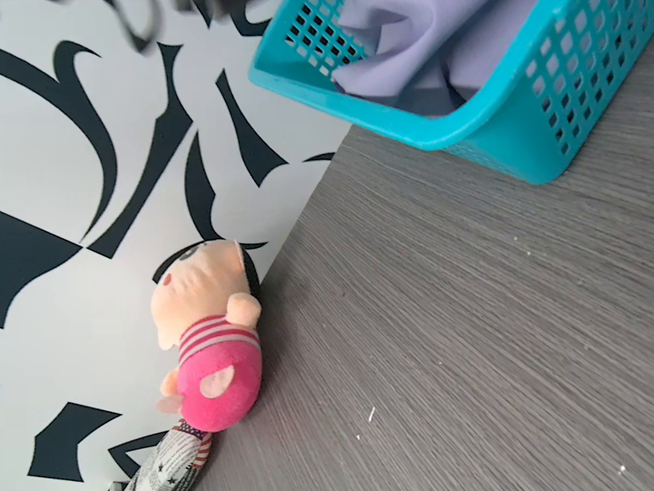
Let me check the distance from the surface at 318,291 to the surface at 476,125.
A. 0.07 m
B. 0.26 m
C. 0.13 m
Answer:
B
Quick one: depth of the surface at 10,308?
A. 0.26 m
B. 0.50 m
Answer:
B
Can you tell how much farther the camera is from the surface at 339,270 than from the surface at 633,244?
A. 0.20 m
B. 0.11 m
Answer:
A
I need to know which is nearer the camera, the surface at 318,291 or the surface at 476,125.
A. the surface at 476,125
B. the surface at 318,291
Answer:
A
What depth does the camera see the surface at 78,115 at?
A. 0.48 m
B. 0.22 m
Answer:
A
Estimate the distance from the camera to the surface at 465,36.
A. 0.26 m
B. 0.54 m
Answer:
A
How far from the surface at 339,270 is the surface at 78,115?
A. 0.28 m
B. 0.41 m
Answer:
A
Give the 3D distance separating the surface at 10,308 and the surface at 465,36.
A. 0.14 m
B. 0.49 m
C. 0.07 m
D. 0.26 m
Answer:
B
